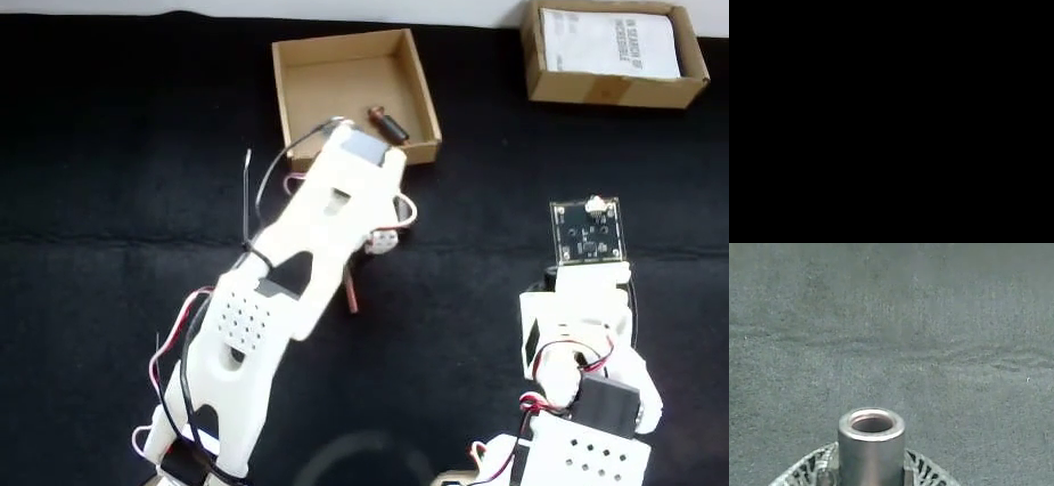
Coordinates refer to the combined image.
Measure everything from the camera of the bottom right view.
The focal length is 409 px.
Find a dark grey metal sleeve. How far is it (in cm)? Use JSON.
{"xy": [871, 481], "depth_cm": 11.6}
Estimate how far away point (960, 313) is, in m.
0.277
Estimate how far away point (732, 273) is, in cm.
24.8
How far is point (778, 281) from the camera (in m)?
0.253
